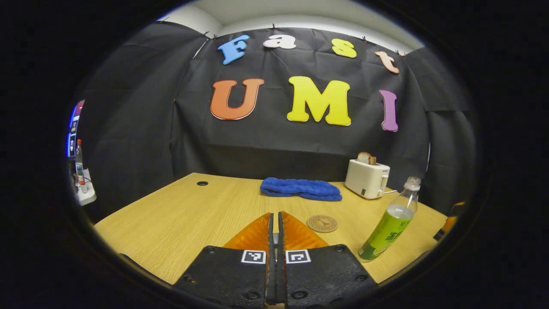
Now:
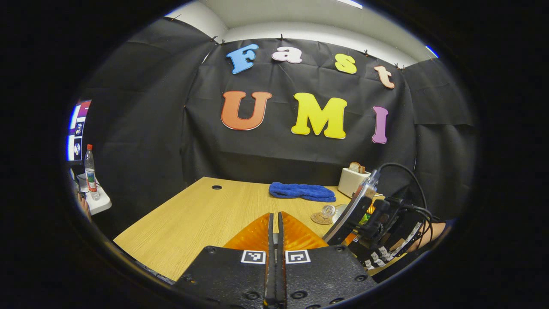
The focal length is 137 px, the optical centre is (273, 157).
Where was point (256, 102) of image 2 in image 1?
[247, 89]
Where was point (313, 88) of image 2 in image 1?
[310, 71]
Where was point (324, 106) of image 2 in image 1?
[324, 89]
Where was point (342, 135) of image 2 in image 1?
[347, 121]
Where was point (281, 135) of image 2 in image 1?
[276, 123]
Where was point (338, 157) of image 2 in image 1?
[344, 147]
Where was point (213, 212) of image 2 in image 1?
[188, 210]
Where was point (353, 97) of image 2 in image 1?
[356, 80]
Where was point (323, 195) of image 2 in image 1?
[325, 193]
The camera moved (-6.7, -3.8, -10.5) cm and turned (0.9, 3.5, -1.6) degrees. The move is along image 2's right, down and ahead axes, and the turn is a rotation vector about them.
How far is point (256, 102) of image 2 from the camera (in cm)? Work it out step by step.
Match in image 1: (247, 89)
Lens distortion: too large to triangulate
Depth ≈ 76.3 cm
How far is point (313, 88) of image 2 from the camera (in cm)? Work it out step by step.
Match in image 1: (310, 71)
Lens distortion: too large to triangulate
Depth ≈ 73.2 cm
